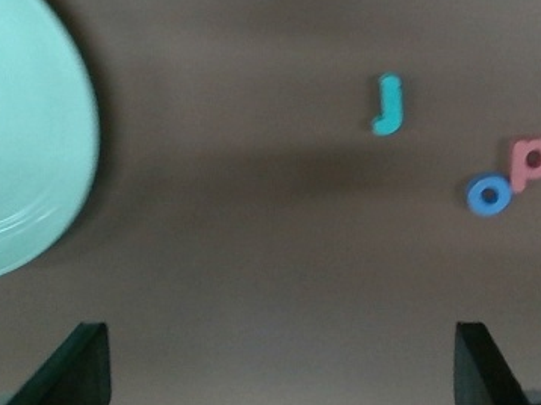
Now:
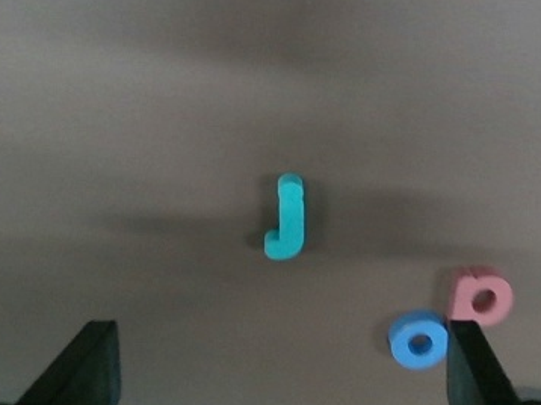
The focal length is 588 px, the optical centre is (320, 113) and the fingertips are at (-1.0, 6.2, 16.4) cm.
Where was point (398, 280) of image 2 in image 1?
[470, 147]
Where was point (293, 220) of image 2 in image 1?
[393, 108]
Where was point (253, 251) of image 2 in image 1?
[364, 132]
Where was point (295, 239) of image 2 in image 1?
[395, 121]
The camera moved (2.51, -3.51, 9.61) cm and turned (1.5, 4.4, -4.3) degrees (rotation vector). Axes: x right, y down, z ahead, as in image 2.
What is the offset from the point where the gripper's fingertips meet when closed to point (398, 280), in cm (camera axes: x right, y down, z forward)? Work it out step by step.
Same point in image 1: (470, 147)
Lens distortion: small
Corrected for the turn = (470, 147) rotated by (-1.5, -4.4, 4.3) degrees = (420, 171)
Parallax in y = 171 - 280 = -109 px
Pixels from centre = 171 - 113 = 58 px
Depth = (focal length * move down - pixels from centre * move ahead) / parallax = (588 * (-3.51) - 58 * 9.61) / (-109) = (-2063.88 - 557.38) / (-109) = -2621.26 / (-109) = 24.0 cm
Right of the camera = (x - centre x) * depth / focal length = (398 - 320) * 24.0 / 588 = 3.2 cm
Down from the camera = (y - centre y) * depth / focal length = (280 - 113) * 24.0 / 588 = 6.8 cm
From the fingertips = (right, down, depth) - fingertips = (3.2, 6.8, 24.0) - (-1.0, 6.2, 16.4) = (4.2, 0.6, 7.6) cm
Between the fingers? no
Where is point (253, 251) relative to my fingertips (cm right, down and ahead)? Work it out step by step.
Same point in image 1: (364, 132)
Lens distortion: small
Corrected for the turn = (364, 132) rotated by (-1.5, -4.4, 4.3) degrees = (317, 149)
Parallax in y = 149 - 251 = -102 px
Pixels from centre = 149 - 113 = 36 px
Depth = (focal length * move down - pixels from centre * move ahead) / parallax = (588 * (-3.51) - 36 * 9.61) / (-102) = (-2063.88 - 345.96) / (-102) = -2409.84 / (-102) = 23.6 cm
Right of the camera = (x - centre x) * depth / focal length = (253 - 320) * 23.6 / 588 = -2.7 cm
Down from the camera = (y - centre y) * depth / focal length = (251 - 113) * 23.6 / 588 = 5.5 cm
From the fingertips = (right, down, depth) - fingertips = (-2.7, 5.5, 23.6) - (-1.0, 6.2, 16.4) = (-1.7, -0.7, 7.2) cm
Between the fingers? no
